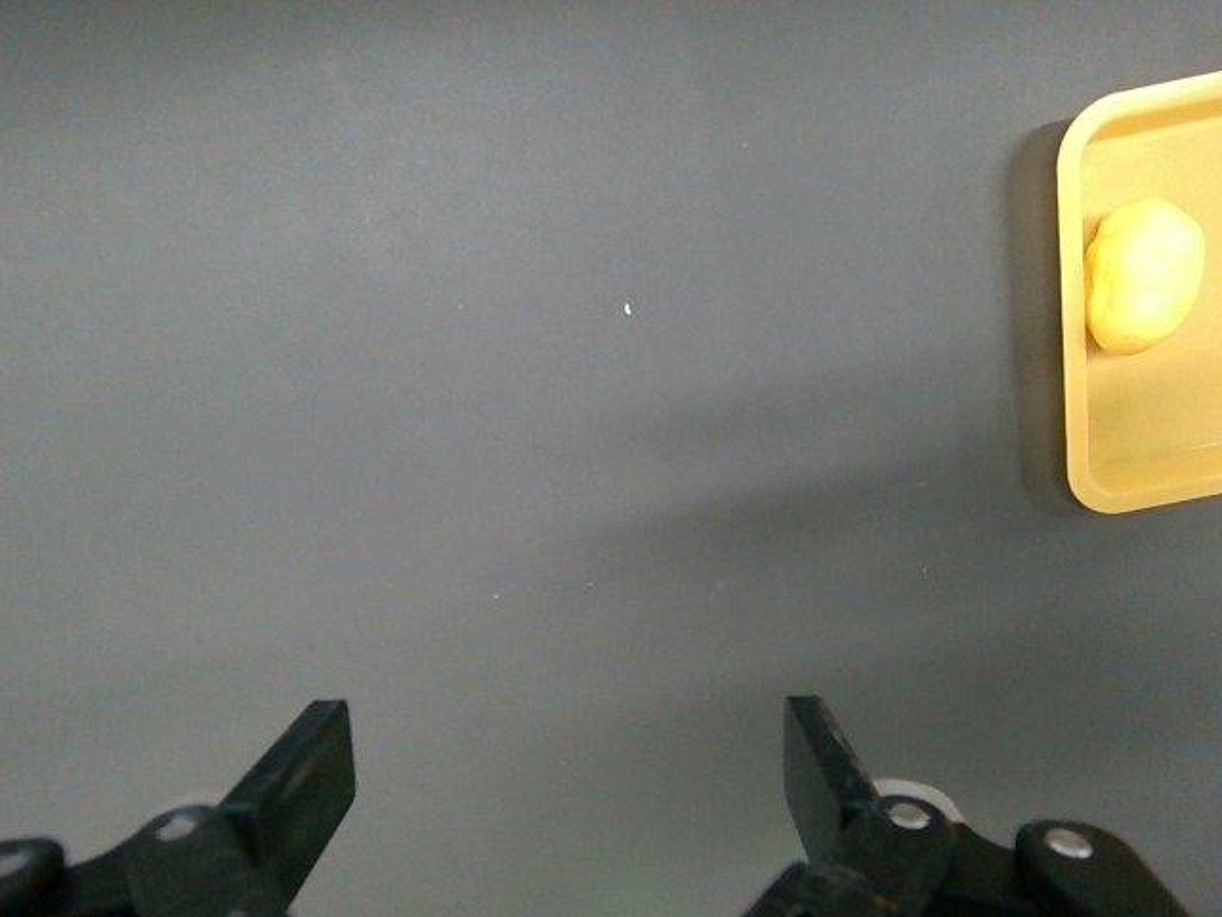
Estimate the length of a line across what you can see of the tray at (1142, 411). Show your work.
True size: about 26.1 cm
Edges: (1139, 90), (1139, 507)
Size in pixels = 507 - 90 = 417 px
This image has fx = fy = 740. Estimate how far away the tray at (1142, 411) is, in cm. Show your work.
Distance = focal length * true size / size in pixels = 740 * 26.1 / 417 = 46.3 cm
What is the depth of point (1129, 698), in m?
0.571
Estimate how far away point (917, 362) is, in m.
0.496
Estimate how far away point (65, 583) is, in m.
0.517
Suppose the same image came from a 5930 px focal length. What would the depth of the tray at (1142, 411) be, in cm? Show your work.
Distance = focal length * true size / size in pixels = 5930 * 26.1 / 417 = 371.2 cm
